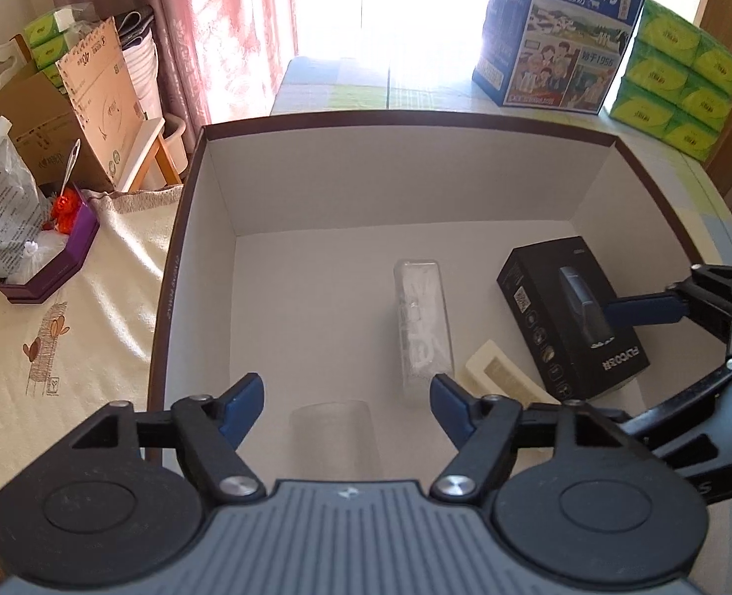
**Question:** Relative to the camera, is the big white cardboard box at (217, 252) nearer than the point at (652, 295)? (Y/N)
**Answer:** N

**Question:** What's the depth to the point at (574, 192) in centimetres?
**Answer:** 30.4cm

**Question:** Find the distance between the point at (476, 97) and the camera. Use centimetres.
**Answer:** 45.9cm

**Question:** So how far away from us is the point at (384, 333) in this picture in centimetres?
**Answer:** 26.6cm

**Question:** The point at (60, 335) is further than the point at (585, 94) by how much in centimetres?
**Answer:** 7.6cm

